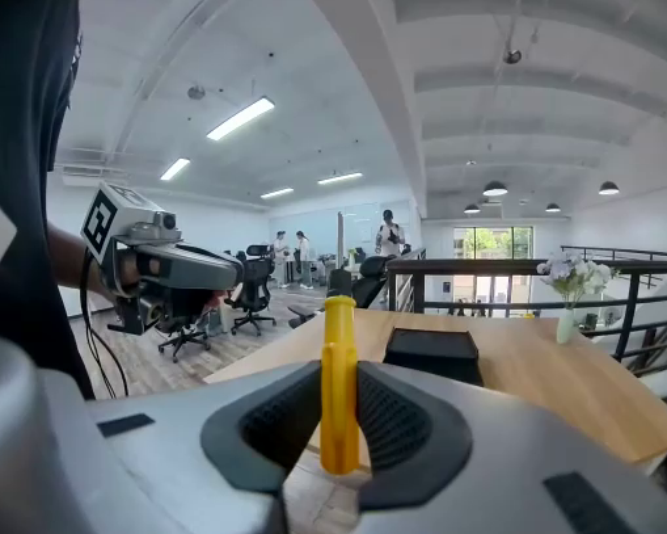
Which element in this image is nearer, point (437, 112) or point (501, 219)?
point (437, 112)

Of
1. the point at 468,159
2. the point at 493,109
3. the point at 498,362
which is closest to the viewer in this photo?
the point at 498,362

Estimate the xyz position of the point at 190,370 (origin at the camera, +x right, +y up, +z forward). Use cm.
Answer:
(-145.4, -105.9, 164.1)

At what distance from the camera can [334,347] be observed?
10.7 cm

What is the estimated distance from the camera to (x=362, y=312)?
1.026 m

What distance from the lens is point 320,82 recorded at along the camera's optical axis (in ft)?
7.909

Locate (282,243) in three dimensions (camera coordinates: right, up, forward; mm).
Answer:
(-1564, 716, 5920)

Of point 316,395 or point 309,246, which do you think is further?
point 309,246

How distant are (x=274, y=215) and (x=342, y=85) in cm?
470.9

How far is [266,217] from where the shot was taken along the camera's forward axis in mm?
6540

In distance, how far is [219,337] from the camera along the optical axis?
244.6cm

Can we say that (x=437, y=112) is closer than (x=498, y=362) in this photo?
No

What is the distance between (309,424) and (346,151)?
5488 mm

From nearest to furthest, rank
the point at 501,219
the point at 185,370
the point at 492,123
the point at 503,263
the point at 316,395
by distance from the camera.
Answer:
1. the point at 316,395
2. the point at 503,263
3. the point at 185,370
4. the point at 492,123
5. the point at 501,219

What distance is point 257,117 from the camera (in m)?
3.123

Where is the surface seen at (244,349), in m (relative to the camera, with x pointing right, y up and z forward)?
(-1.066, -0.991, 2.170)

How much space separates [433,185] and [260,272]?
6.013 metres

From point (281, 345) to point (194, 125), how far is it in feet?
14.941

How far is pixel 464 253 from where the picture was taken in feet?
18.790

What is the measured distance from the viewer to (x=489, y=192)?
3288mm

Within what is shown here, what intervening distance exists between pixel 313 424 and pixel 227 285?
14.7cm

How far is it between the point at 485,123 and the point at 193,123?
5.782m

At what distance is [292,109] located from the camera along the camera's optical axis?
3.032 meters
